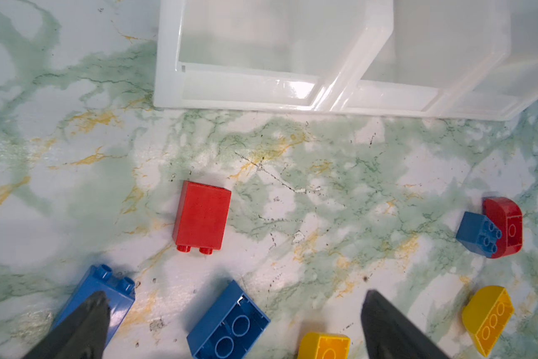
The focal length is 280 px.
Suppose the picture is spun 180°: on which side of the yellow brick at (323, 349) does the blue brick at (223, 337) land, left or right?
right
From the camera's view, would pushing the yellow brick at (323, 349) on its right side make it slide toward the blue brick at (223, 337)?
yes
